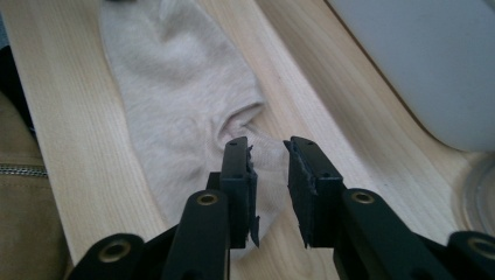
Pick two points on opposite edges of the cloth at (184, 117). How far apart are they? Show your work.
Actual size ≈ 8.9 cm
Endpoints: (130, 139), (260, 88)
Apparent size = √((260 - 130)² + (139 - 88)²) = 140 px
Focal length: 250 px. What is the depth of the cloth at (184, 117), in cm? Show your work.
Distance = focal length · actual size / apparent size = 250 · 8.9 / 140 = 15.9 cm
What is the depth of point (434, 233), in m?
0.142
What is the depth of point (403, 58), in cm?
14.2
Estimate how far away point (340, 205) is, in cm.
6.9
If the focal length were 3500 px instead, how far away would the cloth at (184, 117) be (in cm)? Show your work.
Distance = focal length · actual size / apparent size = 3500 · 8.9 / 140 = 222.5 cm
